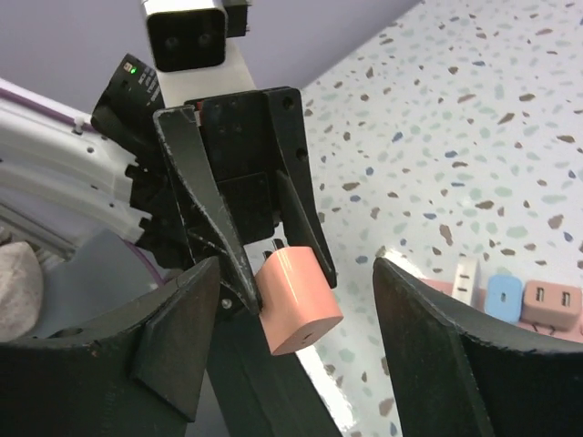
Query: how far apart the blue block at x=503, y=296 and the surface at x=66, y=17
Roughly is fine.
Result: about 66 cm
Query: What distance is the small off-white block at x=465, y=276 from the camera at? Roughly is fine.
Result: about 32 cm
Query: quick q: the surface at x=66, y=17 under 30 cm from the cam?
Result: no
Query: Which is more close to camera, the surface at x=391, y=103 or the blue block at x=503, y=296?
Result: the blue block at x=503, y=296
